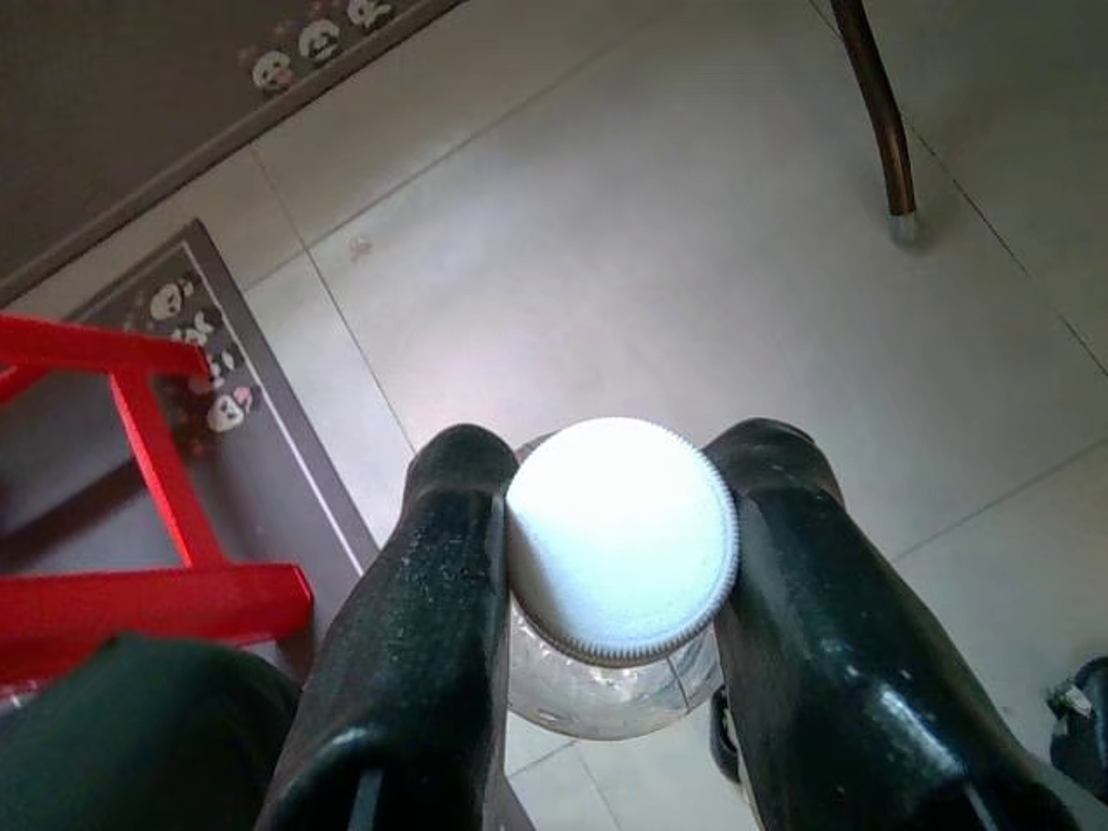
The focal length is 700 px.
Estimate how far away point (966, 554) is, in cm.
61.0
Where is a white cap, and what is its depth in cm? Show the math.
Location: (620, 511)
Endpoints: (623, 419), (623, 665)
Span in pixels = 665 - 419 = 246 px
Actual span ≈ 2.8 cm
Distance = focal length · actual span / span in pixels = 700 · 2.8 / 246 = 8.0 cm
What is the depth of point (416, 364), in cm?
73.4
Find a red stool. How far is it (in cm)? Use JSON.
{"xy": [71, 624], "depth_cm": 46.9}
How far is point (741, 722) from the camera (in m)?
0.079
